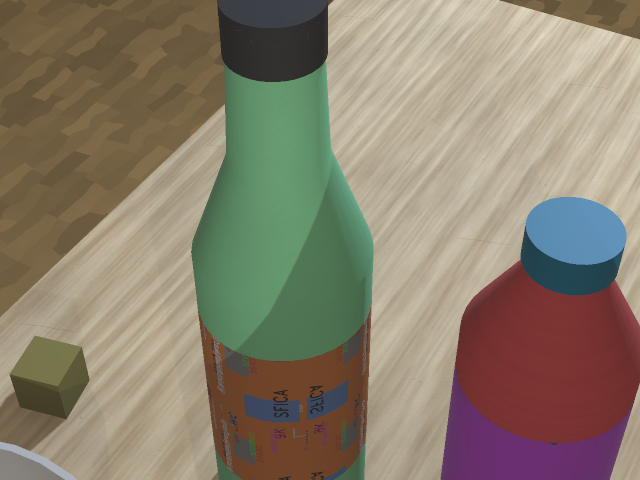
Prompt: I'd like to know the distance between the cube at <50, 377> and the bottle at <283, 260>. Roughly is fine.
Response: 18 cm.

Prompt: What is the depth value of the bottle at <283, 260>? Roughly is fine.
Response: 33 cm.

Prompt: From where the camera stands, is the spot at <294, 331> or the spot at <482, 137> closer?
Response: The spot at <294, 331>.

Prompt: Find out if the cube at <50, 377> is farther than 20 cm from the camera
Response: Yes.

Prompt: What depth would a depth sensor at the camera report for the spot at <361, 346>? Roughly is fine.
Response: 37 cm.

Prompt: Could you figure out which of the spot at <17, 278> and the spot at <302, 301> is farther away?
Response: The spot at <17, 278>.

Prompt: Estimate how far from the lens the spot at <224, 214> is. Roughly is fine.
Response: 33 cm.

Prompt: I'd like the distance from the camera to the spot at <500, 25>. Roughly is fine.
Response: 70 cm.

